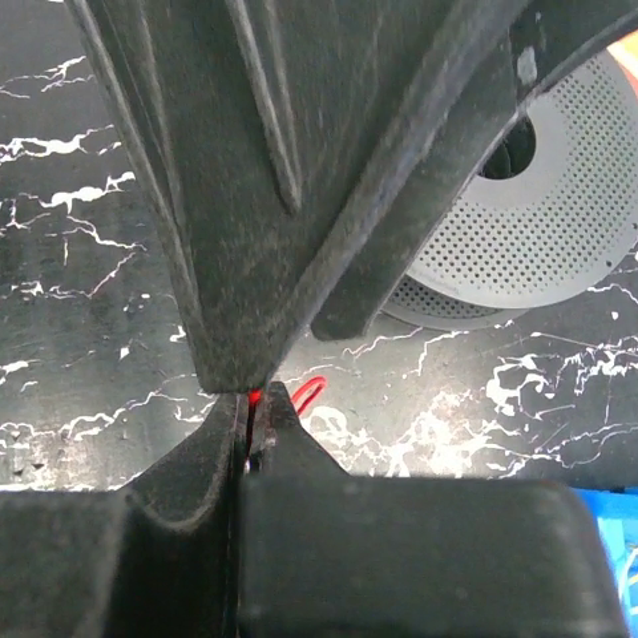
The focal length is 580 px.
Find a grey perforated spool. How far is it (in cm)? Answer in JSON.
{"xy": [536, 233], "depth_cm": 30.7}
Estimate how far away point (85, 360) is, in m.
0.32
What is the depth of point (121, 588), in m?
0.04
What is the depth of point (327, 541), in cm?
3.1
